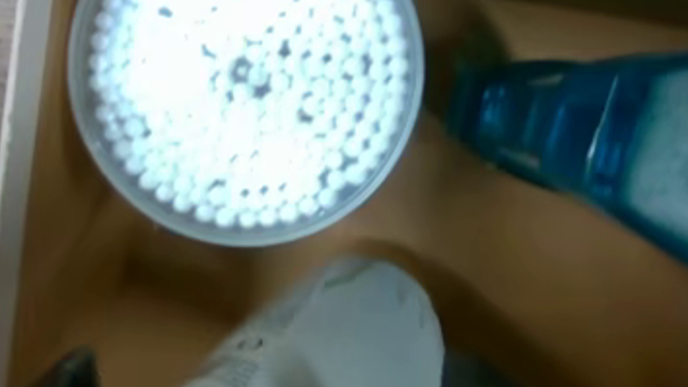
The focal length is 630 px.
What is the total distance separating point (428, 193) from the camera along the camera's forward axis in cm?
22.7

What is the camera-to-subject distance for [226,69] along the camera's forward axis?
0.466 feet

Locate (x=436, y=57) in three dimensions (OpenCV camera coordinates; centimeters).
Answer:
(3.1, -4.7, 21.8)

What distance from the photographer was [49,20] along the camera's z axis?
125 millimetres

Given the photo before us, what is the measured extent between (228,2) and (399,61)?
0.041 meters

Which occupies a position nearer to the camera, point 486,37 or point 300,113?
point 300,113

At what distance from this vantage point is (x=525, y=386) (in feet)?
0.794

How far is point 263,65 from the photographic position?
142mm

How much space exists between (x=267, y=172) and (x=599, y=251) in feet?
0.461

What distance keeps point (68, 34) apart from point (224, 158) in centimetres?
4.5

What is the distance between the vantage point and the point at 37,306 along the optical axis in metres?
0.147

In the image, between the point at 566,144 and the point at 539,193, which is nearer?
the point at 566,144

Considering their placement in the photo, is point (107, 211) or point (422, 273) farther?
point (422, 273)

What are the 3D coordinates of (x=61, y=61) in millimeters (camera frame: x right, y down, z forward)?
(-63, -29, 133)

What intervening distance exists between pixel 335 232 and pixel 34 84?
0.126 m

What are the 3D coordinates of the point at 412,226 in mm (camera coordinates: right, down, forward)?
(24, 11, 230)

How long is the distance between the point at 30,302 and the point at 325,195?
0.073 m

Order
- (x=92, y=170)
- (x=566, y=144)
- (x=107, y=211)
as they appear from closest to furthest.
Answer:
(x=566, y=144), (x=92, y=170), (x=107, y=211)

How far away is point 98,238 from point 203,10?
8.7 centimetres

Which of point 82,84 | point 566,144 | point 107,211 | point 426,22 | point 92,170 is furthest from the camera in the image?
point 426,22

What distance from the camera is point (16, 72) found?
118 millimetres

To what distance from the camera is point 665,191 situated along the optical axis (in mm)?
95

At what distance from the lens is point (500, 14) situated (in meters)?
0.216
